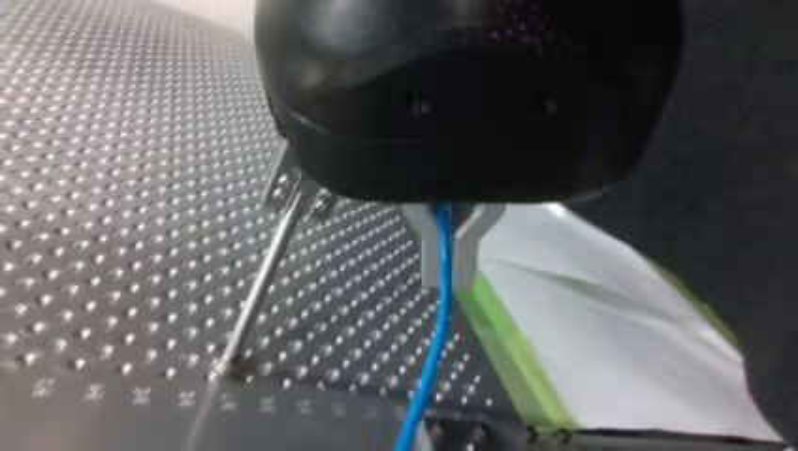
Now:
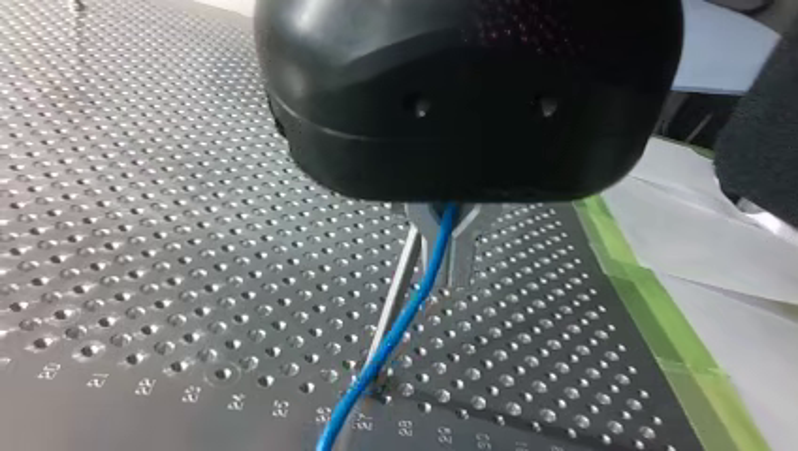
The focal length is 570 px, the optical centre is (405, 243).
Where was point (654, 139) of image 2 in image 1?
hidden
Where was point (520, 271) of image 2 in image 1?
[362, 253]
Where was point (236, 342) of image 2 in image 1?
[85, 332]
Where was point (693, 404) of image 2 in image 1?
[503, 364]
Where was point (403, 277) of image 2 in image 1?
[272, 262]
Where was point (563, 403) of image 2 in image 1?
[403, 369]
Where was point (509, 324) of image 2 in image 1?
[354, 302]
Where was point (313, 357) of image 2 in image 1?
[168, 344]
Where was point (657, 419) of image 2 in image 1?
[477, 378]
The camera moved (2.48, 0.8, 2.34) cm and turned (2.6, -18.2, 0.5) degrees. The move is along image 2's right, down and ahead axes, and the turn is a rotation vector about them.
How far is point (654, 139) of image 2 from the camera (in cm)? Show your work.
Match in image 1: hidden, so can't triangulate
Depth by eye: about 87.3 cm
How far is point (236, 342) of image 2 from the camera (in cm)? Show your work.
Match in image 1: (85, 332)
Lens distortion: small
Without the rotation = (85, 332) rotated by (-2.6, 18.2, -0.5) degrees = (292, 349)
Shift in x = 292 - 236 = 56 px
Pixels from centre = 292 - 405 = -113 px
Depth = (focal length * move right - pixels from centre * move ahead) / shift = (570 * 2.48 - (-113) * 2.34) / 56 = (1413.6 - (-264.42)) / 56 = 1678.02 / 56 = 30.0 cm
